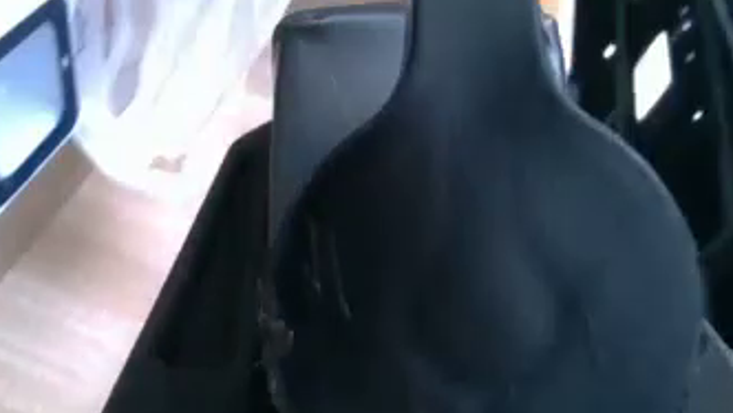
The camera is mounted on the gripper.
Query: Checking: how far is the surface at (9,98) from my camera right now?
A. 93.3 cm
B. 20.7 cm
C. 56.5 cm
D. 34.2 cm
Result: D
